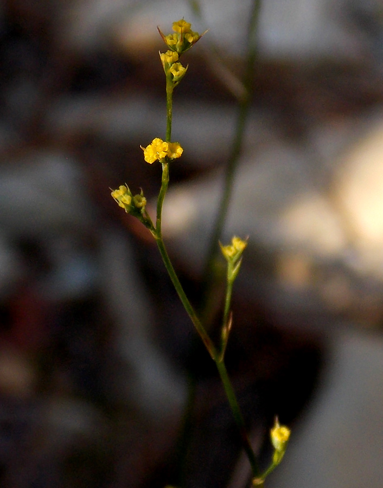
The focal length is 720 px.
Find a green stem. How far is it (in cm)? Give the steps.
Position in the image: (172, 270)
Edges: (162, 161), (212, 358)
Span in pixels = sqrt((212 - 162)**2 + (358 - 161)**2) = 203 px
Physical span ~ 2.6 cm
Depth = focal length * physical span / span in pixels = 720 * 2.6 / 203 = 9.2 cm
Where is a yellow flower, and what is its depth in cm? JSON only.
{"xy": [161, 151], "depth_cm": 9.2}
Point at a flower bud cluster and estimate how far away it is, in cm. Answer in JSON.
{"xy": [177, 49], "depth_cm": 9.6}
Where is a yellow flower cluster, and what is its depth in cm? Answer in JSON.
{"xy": [181, 37], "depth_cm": 9.5}
